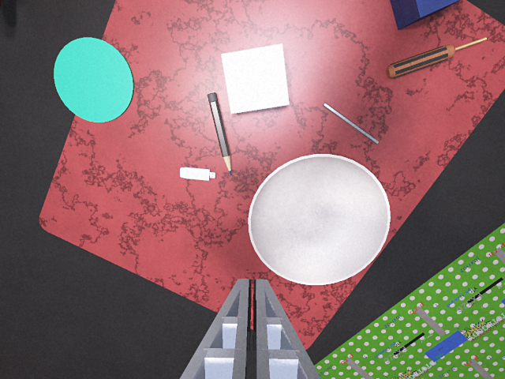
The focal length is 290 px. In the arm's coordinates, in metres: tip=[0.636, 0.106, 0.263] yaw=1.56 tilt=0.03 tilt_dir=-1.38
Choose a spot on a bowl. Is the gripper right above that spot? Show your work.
Bowl: pixel (319, 219)
Going straight down, the gripper lands at: (259, 167)
Error right in the image ≈ 0.080 m
Error up in the image ≈ -0.067 m
Image right, in the arm's axes = (cos(yaw), sin(yaw)) = (cos(1.56), sin(1.56)) = (0.011, 1.000)
Image up, in the arm's axes = (-sin(yaw), cos(yaw)) = (-1.000, 0.011)
Move = error right × image right + error up × image up = 0.080 × (0.011, 1.000) + (-0.067) × (-1.000, 0.011) = (0.068, 0.079) m
Target = tip + move = (0.636, 0.106) + (0.068, 0.079) = (0.704, 0.185) m
Distance to move = √(0.068² + 0.079²) = 0.104 m
Lined up (within 0.02 m)? 0.104 ≥ 0.02, so no
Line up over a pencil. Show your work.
Pencil: pixel (219, 129)
Going straight down, the gripper lands at: (259, 167)
Error right in the image ≈ -0.049 m
Error up in the image ≈ 0.046 m
Image right, in the arm's axes = (cos(yaw), sin(yaw)) = (cos(1.56), sin(1.56)) = (0.011, 1.000)
Image up, in the arm's axes = (-sin(yaw), cos(yaw)) = (-1.000, 0.011)
Move = error right × image right + error up × image up = -0.049 × (0.011, 1.000) + 0.046 × (-1.000, 0.011) = (-0.047, -0.048) m
Target = tip + move = (0.636, 0.106) + (-0.047, -0.048) = (0.589, 0.058) m
Distance to move = √((-0.047)² + (-0.048)²) = 0.067 m
Already lined up (within 0.02 m)? 0.067 ≥ 0.02, so no
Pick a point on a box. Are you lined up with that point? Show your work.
Box: pixel (256, 78)
Going straight down, the gripper lands at: (259, 167)
Error right in the image ≈ -0.006 m
Error up in the image ≈ 0.102 m
Image right, in the arm's axes = (cos(yaw), sin(yaw)) = (cos(1.56), sin(1.56)) = (0.011, 1.000)
Image up, in the arm's axes = (-sin(yaw), cos(yaw)) = (-1.000, 0.011)
Move = error right × image right + error up × image up = -0.006 × (0.011, 1.000) + 0.102 × (-1.000, 0.011) = (-0.102, -0.005) m
Target = tip + move = (0.636, 0.106) + (-0.102, -0.005) = (0.534, 0.101) m
Distance to move = √((-0.102)² + (-0.005)²) = 0.102 m
Lined up (within 0.02 m)? 0.102 ≥ 0.02, so no
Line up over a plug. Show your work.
Plug: pixel (196, 174)
Going straight down, the gripper lands at: (259, 167)
Error right in the image ≈ -0.078 m
Error up in the image ≈ -0.009 m
Image right, in the arm's axes = (cos(yaw), sin(yaw)) = (cos(1.56), sin(1.56)) = (0.011, 1.000)
Image up, in the arm's axes = (-sin(yaw), cos(yaw)) = (-1.000, 0.011)
Move = error right × image right + error up × image up = -0.078 × (0.011, 1.000) + (-0.009) × (-1.000, 0.011) = (0.008, -0.078) m
Target = tip + move = (0.636, 0.106) + (0.008, -0.078) = (0.644, 0.028) m
Distance to move = √(0.008² + (-0.078)²) = 0.078 m
Already lined up (within 0.02 m)? 0.078 ≥ 0.02, so no
